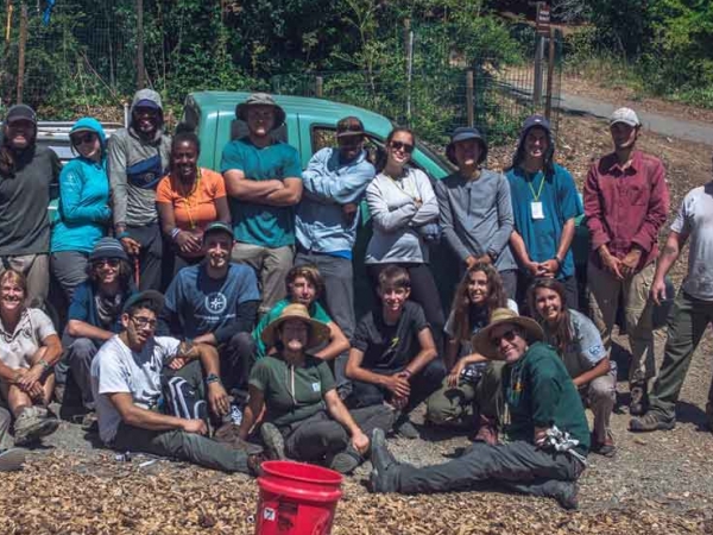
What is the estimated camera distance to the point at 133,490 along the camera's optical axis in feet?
20.9

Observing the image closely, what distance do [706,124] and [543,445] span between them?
48.4 feet

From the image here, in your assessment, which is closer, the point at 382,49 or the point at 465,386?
the point at 465,386

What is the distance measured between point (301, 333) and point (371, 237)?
151 cm

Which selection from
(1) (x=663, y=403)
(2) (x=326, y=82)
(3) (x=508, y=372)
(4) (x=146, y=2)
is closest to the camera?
(3) (x=508, y=372)

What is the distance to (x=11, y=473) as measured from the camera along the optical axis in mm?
6528

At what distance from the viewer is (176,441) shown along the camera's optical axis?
7.02 meters

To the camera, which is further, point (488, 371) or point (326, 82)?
point (326, 82)

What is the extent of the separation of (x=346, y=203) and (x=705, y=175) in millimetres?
8506

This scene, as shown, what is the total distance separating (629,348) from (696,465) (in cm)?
259

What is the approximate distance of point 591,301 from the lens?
344 inches

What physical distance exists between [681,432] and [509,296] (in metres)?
1.52

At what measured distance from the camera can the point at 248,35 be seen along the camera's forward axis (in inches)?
727

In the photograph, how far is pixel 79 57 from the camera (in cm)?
1662

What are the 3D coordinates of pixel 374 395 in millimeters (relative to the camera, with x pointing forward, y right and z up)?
(7742, 118, -819)

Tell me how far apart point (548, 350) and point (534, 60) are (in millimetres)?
9029

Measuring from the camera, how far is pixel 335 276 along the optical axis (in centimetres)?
813

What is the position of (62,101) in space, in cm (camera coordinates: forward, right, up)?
(1625, -398, 224)

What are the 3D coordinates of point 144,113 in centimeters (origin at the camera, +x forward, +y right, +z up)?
(822, -145, 105)

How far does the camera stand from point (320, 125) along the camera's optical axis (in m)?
8.72

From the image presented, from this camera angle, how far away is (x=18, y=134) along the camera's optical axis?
8.07m

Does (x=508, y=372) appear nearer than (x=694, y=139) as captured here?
Yes

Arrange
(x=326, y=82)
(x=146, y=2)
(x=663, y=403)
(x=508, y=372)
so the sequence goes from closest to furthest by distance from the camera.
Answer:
(x=508, y=372)
(x=663, y=403)
(x=326, y=82)
(x=146, y=2)
